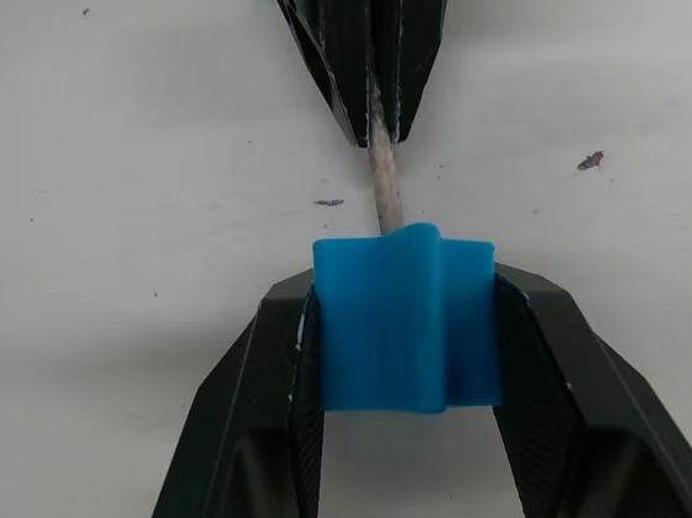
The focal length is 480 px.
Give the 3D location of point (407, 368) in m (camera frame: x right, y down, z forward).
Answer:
(0.010, 0.017, 0.076)

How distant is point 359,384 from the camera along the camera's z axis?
3.12 inches

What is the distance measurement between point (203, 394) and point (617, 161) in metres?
0.100

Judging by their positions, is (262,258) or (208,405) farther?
(262,258)

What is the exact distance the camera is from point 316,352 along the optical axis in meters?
0.077

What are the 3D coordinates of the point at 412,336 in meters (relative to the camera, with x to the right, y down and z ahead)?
(0.010, 0.012, 0.075)

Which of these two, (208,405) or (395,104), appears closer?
(208,405)

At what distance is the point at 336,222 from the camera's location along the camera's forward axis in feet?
0.348

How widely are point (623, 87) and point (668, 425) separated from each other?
0.084 m

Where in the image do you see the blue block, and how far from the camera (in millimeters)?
[403,320], 77 millimeters

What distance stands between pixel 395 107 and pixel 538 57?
4.4cm

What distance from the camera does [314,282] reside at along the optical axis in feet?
0.275

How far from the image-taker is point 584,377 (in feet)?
0.198

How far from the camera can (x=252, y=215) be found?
10.7 cm

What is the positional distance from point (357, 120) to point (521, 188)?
41 millimetres

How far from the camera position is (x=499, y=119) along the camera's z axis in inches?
4.22

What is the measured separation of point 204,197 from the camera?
0.107m
